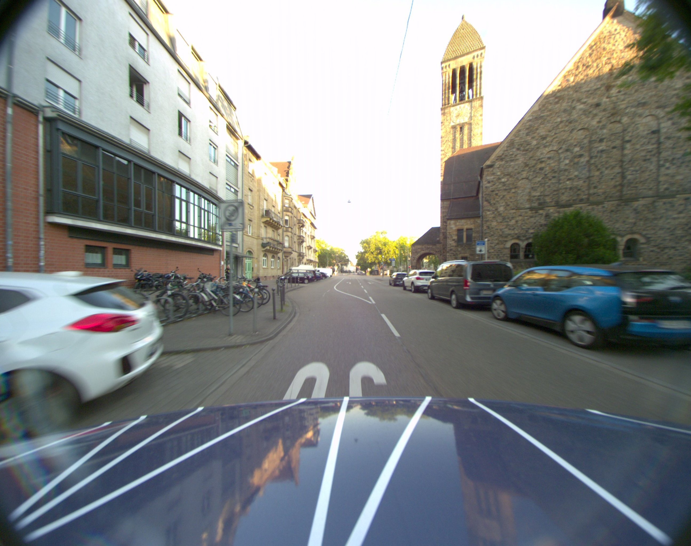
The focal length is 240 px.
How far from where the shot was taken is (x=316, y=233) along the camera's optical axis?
7841 cm

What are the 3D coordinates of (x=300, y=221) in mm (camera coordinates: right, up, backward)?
(-10205, 11905, -53014)

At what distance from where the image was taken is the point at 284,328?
680 centimetres

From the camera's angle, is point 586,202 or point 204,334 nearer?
point 204,334

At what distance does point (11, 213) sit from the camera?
8540 mm

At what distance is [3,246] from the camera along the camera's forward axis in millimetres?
8341

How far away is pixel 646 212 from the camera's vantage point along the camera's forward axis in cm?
1695

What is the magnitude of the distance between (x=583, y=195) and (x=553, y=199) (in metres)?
1.83

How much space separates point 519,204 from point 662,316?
66.1 ft

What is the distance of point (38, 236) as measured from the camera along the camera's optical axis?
9296 millimetres

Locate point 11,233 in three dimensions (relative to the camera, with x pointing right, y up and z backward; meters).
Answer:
(-11.85, 1.48, -8.58)

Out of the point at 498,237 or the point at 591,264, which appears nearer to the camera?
the point at 591,264

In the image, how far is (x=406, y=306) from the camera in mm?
11047

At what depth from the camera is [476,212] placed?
24.4 meters

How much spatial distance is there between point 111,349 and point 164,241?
49.5 feet

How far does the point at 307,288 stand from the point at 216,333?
18534 mm

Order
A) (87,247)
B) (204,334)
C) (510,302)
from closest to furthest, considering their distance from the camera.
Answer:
1. (204,334)
2. (510,302)
3. (87,247)

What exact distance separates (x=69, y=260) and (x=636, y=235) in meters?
33.1

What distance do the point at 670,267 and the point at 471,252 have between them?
12.3m

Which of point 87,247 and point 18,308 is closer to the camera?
point 18,308

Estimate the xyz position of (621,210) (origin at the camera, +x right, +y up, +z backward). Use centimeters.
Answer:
(1984, 469, -1753)

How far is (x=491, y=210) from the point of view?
21060 mm

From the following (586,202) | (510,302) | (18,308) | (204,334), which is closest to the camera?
(18,308)
